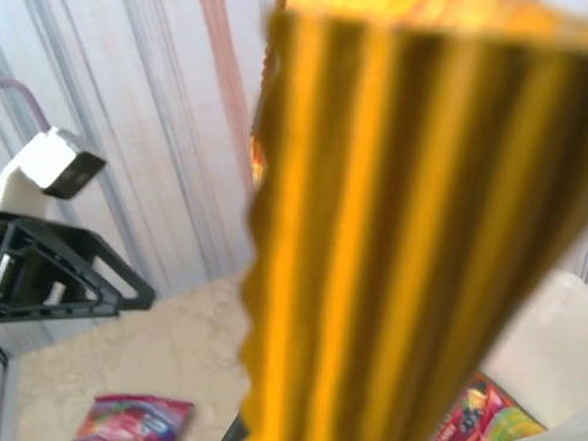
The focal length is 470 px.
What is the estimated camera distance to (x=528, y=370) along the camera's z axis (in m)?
0.362

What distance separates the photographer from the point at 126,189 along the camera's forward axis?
0.747 metres

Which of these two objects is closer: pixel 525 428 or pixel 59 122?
pixel 525 428

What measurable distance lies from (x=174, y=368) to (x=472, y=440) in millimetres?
414

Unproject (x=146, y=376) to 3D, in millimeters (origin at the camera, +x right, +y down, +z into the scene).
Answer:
(-201, 213, 639)

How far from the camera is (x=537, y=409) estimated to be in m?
0.362

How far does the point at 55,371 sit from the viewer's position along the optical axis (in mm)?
675

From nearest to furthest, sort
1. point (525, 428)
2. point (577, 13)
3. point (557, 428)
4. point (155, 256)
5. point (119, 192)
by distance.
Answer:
point (557, 428) < point (525, 428) < point (577, 13) < point (119, 192) < point (155, 256)

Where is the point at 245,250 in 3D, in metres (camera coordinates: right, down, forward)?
(-0.090, 0.057, 0.885)

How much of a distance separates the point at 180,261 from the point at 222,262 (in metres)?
0.078

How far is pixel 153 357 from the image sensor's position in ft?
2.192

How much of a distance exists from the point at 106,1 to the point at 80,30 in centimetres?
5.2

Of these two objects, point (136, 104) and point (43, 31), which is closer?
point (43, 31)

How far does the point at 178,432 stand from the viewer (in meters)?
0.541

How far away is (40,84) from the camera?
64.0 cm

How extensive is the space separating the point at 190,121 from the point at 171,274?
0.277 meters

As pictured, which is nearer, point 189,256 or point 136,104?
point 136,104

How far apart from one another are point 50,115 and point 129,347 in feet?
1.150

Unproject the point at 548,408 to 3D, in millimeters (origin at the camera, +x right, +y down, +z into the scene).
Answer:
(197, 146, 352)

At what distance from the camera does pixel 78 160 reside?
0.318m

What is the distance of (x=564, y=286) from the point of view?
0.316 metres

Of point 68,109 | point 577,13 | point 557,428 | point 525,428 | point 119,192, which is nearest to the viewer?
point 557,428

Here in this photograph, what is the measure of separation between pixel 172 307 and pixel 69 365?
167 mm
